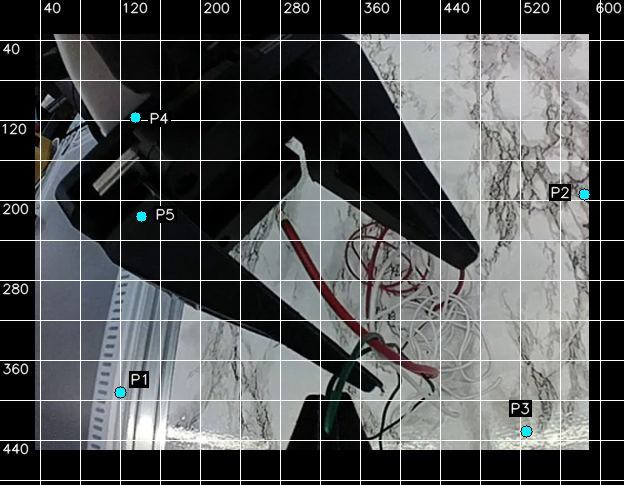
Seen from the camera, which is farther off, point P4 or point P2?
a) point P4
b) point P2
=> b)
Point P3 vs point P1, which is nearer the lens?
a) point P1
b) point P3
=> b)
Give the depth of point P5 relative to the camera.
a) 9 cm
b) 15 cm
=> a)
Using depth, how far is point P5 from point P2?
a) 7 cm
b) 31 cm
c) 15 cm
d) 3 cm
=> b)
